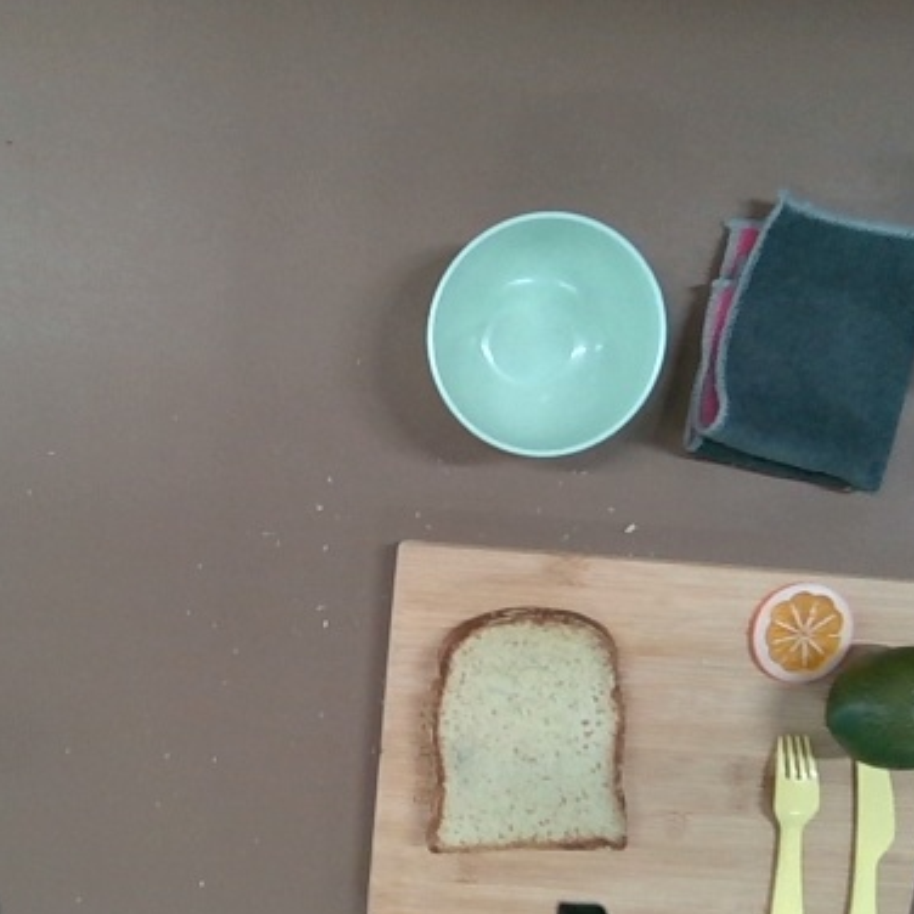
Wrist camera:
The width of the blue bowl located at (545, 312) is 5 in.
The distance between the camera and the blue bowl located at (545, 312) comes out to 20 in.
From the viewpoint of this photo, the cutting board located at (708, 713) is 21 in away.
